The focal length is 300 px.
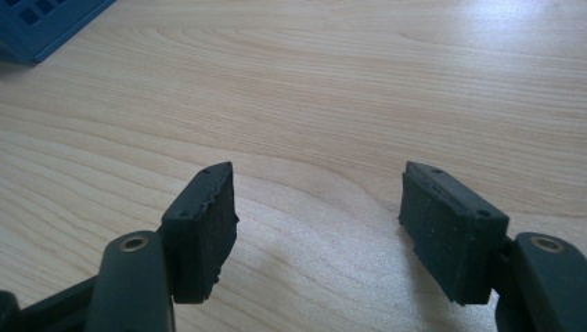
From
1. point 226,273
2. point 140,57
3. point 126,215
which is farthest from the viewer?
point 140,57

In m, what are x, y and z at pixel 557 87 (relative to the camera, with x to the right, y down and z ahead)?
(0.114, -0.034, 0.129)

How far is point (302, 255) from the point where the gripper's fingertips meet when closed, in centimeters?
2.8

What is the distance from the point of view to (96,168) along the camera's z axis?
0.562 feet

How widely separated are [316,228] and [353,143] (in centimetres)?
4.4

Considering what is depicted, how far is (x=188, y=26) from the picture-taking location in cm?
24.5

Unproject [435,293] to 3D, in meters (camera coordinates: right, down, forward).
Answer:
(0.046, 0.041, 0.096)

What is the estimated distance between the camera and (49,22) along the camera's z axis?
278mm

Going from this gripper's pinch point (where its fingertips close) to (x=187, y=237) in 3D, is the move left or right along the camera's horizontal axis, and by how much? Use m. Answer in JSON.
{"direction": "left", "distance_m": 0.032}

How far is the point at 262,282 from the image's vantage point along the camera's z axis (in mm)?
111

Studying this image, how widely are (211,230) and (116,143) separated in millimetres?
139

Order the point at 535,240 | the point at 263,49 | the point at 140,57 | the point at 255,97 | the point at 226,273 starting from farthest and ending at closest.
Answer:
the point at 140,57
the point at 263,49
the point at 255,97
the point at 226,273
the point at 535,240

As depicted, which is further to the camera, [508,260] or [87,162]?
[87,162]

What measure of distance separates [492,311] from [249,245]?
83 millimetres

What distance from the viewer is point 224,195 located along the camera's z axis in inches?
3.36

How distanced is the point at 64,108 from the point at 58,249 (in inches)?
4.88

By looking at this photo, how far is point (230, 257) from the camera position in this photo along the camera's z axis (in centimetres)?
12.0

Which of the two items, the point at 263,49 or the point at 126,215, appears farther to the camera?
the point at 263,49

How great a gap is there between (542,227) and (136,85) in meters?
0.238

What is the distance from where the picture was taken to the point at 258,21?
222 millimetres

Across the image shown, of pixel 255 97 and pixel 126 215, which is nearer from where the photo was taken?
pixel 126 215

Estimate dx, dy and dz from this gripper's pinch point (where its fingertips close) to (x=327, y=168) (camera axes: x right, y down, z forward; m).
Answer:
(0.006, -0.005, 0.021)

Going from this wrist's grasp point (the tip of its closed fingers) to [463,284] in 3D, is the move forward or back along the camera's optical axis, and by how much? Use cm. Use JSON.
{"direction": "back", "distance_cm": 4.5}

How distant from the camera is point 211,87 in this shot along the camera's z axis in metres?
0.189

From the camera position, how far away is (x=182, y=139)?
16.8cm

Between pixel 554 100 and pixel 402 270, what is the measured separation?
0.099 m

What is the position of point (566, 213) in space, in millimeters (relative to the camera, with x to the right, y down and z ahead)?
(92, 16, 100)
